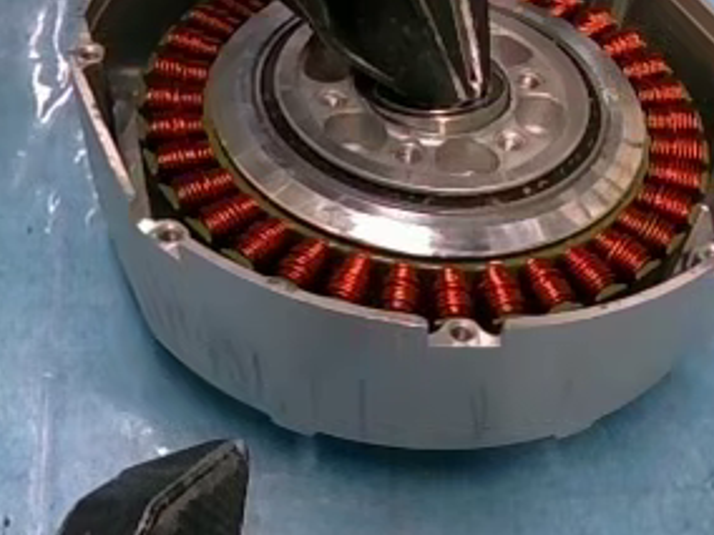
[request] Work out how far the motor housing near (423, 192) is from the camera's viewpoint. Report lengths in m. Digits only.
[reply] 0.127
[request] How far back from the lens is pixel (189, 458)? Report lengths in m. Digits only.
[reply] 0.094
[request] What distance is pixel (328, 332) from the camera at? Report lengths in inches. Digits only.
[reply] 4.4
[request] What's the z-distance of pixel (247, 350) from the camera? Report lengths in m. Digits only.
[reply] 0.119
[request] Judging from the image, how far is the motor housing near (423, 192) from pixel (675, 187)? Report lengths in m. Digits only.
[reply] 0.034
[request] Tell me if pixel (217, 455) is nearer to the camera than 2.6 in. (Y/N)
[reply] N.
